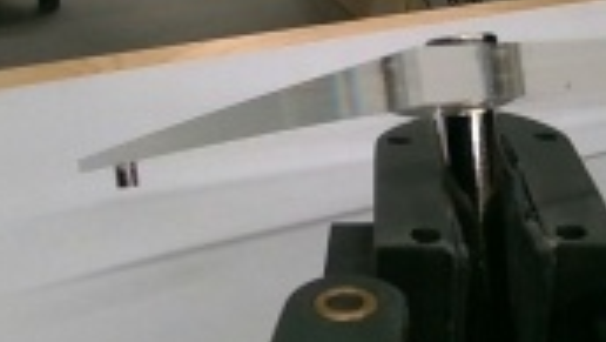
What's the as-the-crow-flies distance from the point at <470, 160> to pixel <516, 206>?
0.5 in

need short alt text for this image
Close-up of a pale metal arm mounted over a black bracket with holes.

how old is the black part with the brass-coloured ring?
Can't tell its age from a photo.

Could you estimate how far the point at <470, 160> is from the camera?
3.8 in

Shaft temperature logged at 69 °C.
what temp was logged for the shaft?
69 °C

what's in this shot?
A tapered silvery metal arm sits on a shiny vertical shaft above a black fixture, with a white surface behind it.

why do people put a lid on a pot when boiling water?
It traps heat and steam, so the water boils faster.

